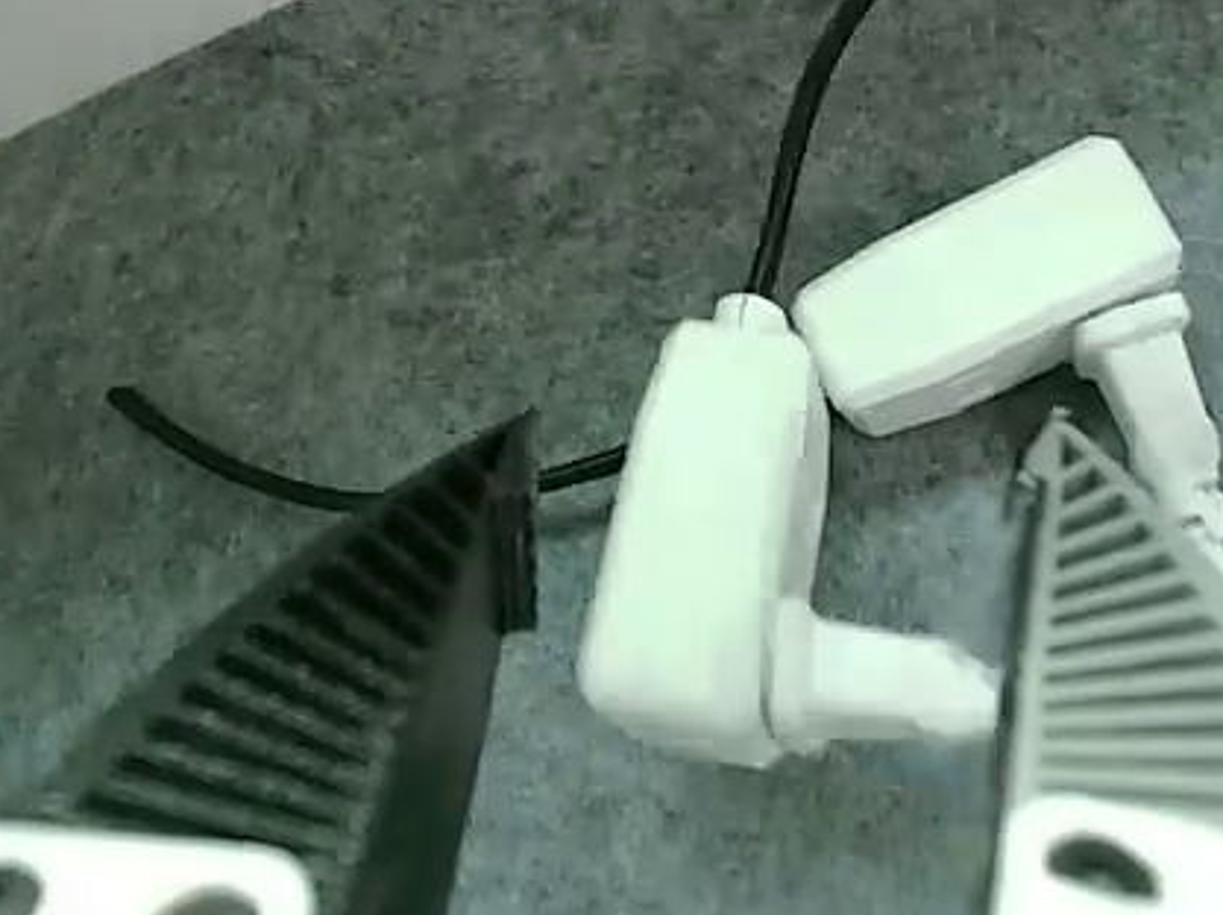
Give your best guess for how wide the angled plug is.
Around 2.7 centimeters.
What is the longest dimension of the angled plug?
Around 5.0 centimeters.
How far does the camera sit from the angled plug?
Around 18.1 centimeters.
